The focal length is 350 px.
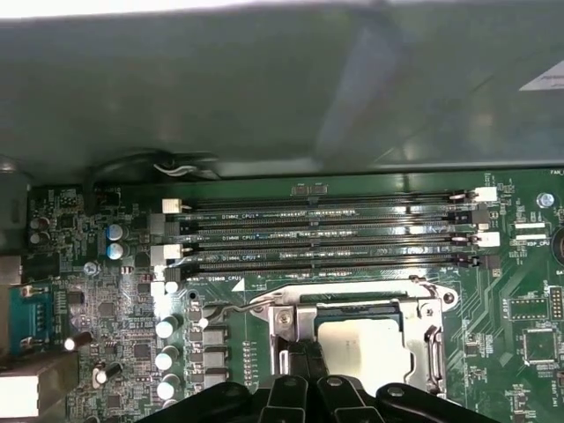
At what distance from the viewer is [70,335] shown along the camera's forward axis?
171 mm

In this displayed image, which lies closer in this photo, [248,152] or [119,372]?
[248,152]

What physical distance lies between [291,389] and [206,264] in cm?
8.3

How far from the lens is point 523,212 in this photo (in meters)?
0.174

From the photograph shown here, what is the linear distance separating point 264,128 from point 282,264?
81 millimetres

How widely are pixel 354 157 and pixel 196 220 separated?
8.1 cm

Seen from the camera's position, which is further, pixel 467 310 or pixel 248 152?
pixel 467 310

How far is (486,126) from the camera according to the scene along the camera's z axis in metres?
0.106

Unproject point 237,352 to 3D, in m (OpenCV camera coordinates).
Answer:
(-0.022, 0.067, 0.170)

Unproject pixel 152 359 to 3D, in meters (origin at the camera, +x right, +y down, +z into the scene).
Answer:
(-0.064, 0.071, 0.170)

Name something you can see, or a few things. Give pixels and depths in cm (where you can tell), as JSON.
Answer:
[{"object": "thin wire locking lever", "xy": [216, 307]}, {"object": "cover", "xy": [363, 351], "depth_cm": 16.3}]

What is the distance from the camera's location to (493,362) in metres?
0.171

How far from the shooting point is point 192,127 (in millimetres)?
107

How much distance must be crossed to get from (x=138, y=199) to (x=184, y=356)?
0.081 m

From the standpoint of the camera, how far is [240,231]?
6.76 inches

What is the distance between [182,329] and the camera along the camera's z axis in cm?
17.1

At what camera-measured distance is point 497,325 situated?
0.563 feet
